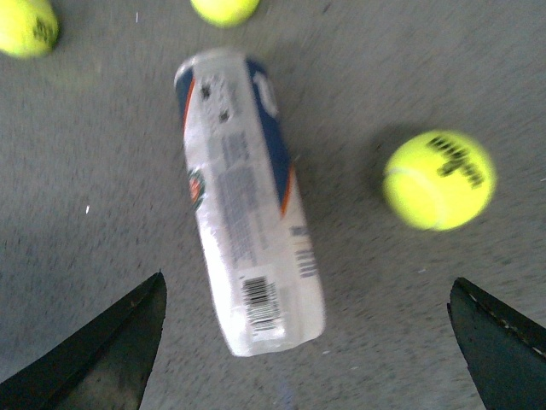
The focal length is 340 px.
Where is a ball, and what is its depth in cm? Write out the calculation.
Position in the image: (440, 178)
Endpoints: (412, 139), (466, 221)
Size in pixels = √((466 − 412)² + (221 − 139)²) = 98 px
Real size ≈ 5.8 cm
Depth = focal length × real size / size in pixels = 340 × 5.8 / 98 = 20.1 cm
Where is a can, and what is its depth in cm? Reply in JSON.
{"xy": [266, 289], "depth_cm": 20.3}
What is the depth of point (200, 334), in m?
0.271
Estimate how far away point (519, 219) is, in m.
0.239
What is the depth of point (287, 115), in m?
0.287
